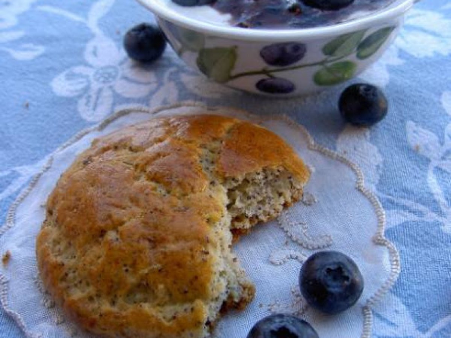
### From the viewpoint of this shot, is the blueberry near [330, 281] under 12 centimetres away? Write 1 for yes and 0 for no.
0

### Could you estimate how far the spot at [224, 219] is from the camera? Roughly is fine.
The camera is 22 centimetres from the spot at [224, 219].

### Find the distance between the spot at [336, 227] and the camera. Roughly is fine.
23 centimetres, roughly.

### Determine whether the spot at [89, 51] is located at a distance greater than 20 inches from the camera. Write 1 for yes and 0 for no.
0

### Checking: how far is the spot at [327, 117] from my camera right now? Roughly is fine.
The camera is 26 centimetres from the spot at [327, 117].

